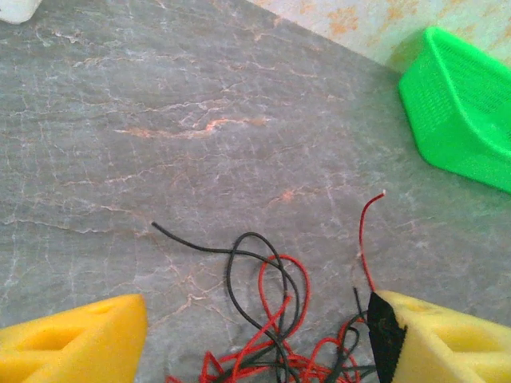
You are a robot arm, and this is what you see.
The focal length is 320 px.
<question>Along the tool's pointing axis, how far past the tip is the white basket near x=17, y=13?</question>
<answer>25.1 cm</answer>
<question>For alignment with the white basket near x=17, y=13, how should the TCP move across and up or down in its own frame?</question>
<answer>left 21.6 cm, up 9.4 cm</answer>
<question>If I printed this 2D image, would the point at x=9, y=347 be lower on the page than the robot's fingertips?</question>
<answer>yes</answer>
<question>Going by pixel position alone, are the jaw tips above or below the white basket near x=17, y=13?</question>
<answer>below</answer>
